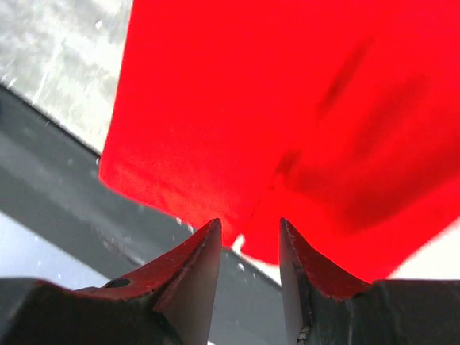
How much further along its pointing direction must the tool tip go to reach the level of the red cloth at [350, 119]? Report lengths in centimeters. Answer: around 5.8 cm
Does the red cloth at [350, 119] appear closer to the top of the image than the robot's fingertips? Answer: yes
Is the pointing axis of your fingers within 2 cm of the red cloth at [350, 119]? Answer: no
